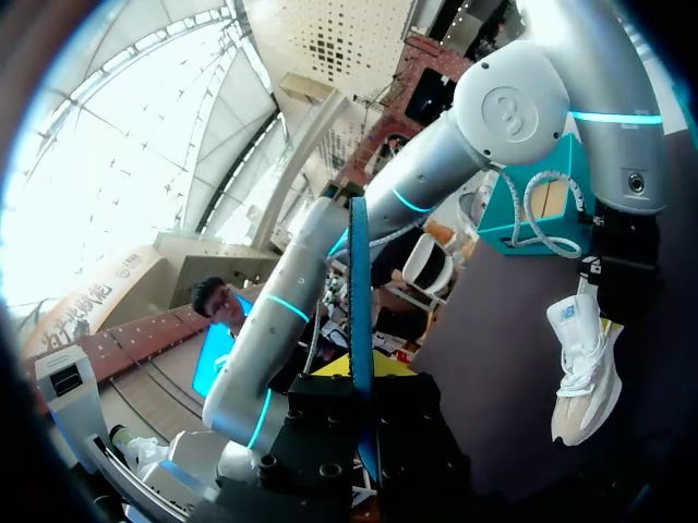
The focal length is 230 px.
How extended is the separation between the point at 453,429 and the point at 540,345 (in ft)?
1.037

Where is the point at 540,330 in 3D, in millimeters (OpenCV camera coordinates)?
(409, 147, 407)

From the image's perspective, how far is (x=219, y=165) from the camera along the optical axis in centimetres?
557.9

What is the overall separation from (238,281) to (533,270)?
310.23 inches

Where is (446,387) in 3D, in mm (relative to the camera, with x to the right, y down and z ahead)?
(254, 374, 617)

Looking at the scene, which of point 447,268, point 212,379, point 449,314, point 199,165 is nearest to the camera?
point 449,314

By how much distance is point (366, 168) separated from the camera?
20.914 feet

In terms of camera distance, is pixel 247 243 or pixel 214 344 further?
pixel 247 243

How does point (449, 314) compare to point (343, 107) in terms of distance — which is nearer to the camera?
point (449, 314)

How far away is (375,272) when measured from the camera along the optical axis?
2.266m

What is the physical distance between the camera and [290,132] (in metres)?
6.706

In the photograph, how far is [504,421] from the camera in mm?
351

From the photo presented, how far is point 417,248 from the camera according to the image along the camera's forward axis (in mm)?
1747

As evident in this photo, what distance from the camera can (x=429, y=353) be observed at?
83.3cm

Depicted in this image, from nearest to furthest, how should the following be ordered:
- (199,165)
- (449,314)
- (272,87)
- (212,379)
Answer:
1. (449,314)
2. (212,379)
3. (199,165)
4. (272,87)

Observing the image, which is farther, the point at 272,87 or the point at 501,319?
the point at 272,87

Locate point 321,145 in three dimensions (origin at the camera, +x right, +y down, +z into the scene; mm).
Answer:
(-1477, -4095, 6807)

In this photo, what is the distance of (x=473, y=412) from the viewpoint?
0.452 metres

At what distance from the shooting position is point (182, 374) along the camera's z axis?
2082 mm

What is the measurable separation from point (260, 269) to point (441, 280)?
6.902 meters

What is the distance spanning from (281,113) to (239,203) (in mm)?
3511

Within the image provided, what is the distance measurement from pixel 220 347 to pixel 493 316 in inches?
65.10

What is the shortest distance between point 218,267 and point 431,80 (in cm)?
799.8
